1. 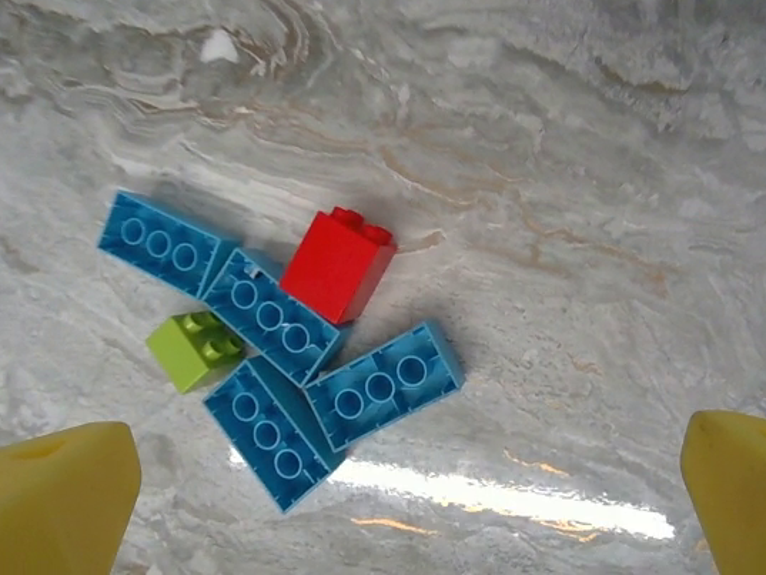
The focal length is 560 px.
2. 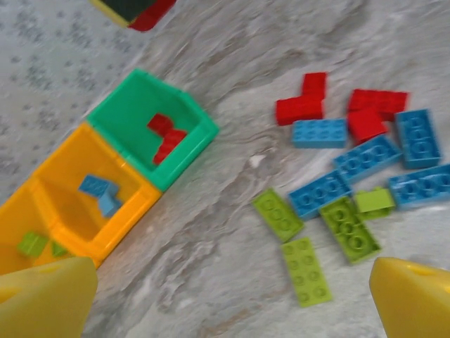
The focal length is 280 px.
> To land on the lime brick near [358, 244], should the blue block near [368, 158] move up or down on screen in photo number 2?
down
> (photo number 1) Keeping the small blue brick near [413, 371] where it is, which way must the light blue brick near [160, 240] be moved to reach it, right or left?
right
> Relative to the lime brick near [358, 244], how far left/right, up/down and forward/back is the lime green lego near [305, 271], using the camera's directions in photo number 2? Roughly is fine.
5 centimeters left, 3 centimeters down, 1 centimeter forward
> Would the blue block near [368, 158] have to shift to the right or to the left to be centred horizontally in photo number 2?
left
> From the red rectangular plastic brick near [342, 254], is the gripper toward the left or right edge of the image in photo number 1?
right
